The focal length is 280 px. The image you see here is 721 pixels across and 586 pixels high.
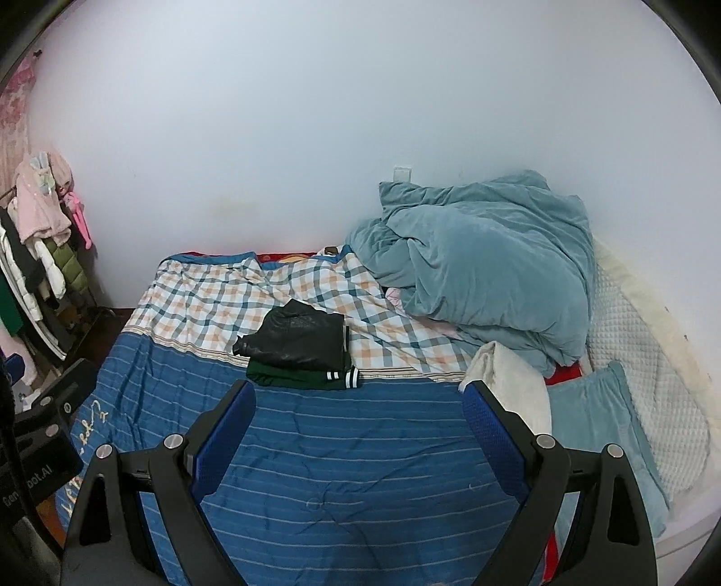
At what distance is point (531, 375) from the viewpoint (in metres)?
0.753

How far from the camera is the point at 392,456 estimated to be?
64.5 centimetres

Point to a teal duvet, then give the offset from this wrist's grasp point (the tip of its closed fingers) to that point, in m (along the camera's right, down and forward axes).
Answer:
[487, 266], offset (0.373, -0.152, 0.603)

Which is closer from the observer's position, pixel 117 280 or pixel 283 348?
pixel 283 348

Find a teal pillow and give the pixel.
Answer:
[599,419]

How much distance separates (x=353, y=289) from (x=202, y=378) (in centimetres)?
63.8

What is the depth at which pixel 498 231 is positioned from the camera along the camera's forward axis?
76.9 cm

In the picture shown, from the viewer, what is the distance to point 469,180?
116.3cm

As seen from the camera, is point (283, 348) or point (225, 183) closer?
point (283, 348)

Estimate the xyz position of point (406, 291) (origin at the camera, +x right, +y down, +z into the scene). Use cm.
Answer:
(18.0, -5.5, 99.8)

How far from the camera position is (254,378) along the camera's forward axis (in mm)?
788

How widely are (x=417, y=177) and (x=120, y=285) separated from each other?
2.116 metres

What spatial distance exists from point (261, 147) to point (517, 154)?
1.206 meters

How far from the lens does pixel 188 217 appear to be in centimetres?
125.9

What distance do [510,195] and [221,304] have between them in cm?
125.6

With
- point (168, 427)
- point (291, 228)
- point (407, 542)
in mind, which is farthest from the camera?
point (291, 228)

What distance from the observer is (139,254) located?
4.522 ft

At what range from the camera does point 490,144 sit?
102.9 centimetres

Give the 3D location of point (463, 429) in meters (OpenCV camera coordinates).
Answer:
(0.307, 0.349, 0.702)
